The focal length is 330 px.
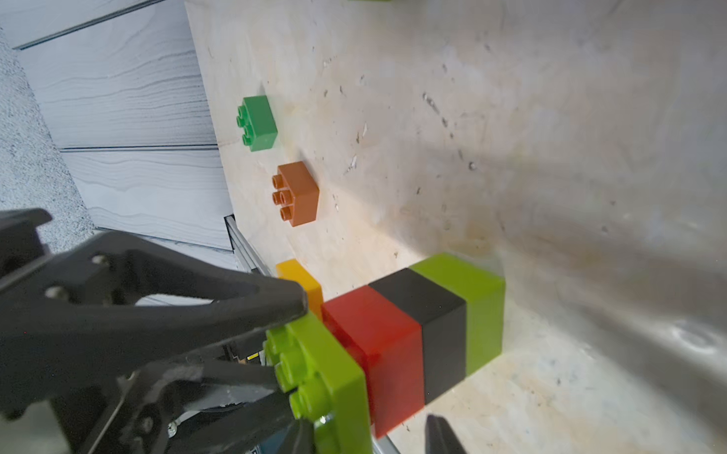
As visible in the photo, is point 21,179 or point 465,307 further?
point 21,179

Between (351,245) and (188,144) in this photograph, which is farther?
(188,144)

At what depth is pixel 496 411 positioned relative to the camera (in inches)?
5.22

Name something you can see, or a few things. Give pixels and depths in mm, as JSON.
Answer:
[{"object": "long lime brick", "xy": [340, 383], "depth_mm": 82}]

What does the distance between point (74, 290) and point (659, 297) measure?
148 mm

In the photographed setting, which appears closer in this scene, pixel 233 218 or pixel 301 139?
pixel 301 139

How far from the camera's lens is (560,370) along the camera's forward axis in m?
0.102

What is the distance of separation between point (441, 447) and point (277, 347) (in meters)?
0.057

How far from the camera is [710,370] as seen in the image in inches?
2.73

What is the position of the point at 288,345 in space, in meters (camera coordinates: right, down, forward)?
(-0.024, 0.035, 0.107)

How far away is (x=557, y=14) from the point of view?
7.8 cm

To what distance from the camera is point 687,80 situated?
0.062 meters

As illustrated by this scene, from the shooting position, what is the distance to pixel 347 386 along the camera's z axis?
83 mm

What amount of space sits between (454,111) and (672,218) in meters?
0.066

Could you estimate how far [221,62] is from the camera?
373 millimetres

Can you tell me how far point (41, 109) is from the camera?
51.5 centimetres

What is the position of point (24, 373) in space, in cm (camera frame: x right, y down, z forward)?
(-6.9, 2.8, 6.9)
